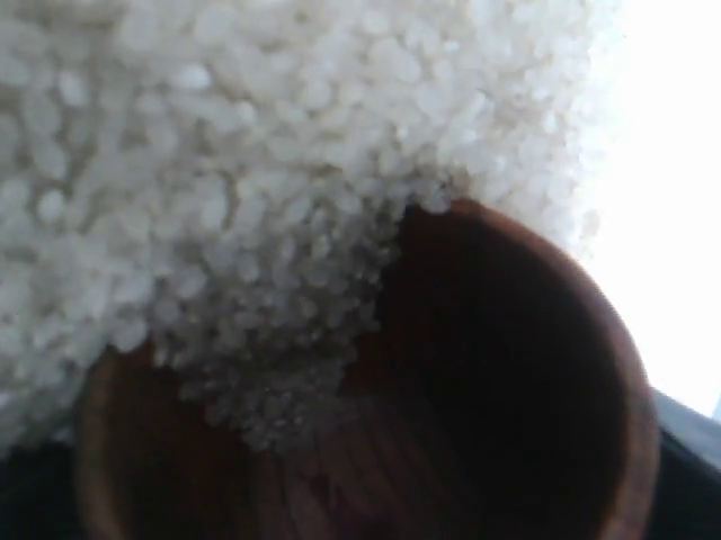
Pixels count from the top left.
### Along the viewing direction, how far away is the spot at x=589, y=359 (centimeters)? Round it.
8 centimeters

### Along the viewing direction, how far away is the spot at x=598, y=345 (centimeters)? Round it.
8 centimeters

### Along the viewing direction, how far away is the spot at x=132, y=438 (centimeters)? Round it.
8 centimeters

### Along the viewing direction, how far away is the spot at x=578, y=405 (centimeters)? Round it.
8 centimeters

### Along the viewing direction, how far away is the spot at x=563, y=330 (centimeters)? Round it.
8 centimeters

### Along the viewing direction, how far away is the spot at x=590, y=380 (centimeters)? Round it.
8 centimeters

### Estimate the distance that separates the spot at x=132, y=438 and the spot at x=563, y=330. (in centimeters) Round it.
6 centimeters

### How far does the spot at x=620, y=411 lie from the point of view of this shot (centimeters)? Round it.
7 centimeters

